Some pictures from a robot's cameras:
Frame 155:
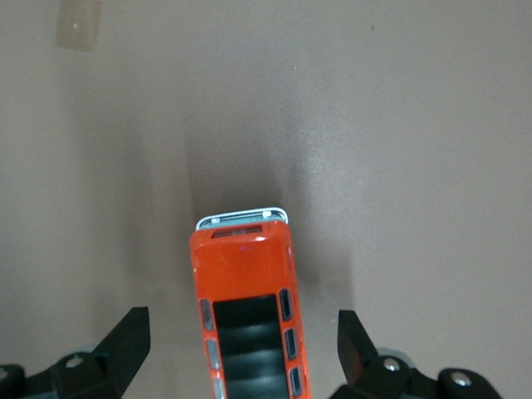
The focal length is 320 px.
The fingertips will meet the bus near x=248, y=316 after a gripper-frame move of 0.2 cm right, 1.4 cm up and 2.7 cm back.
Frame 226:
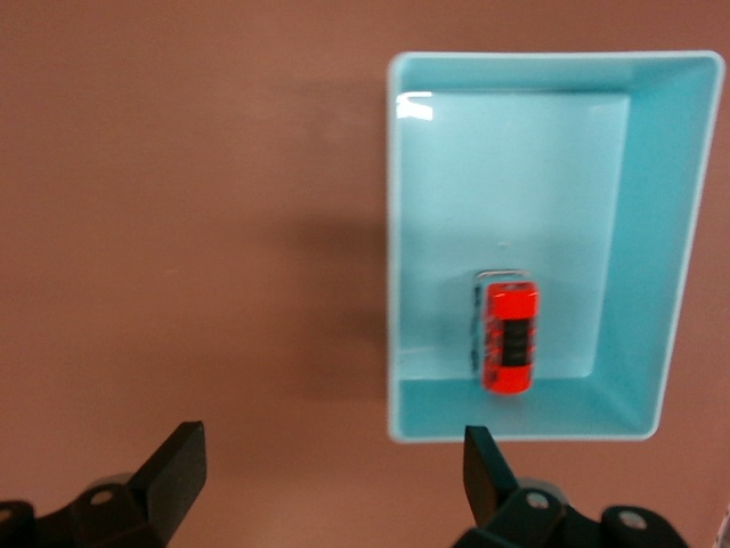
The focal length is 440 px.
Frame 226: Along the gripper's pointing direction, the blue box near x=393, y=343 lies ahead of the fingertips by 21.9 cm.
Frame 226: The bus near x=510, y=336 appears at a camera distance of 42.3 cm.
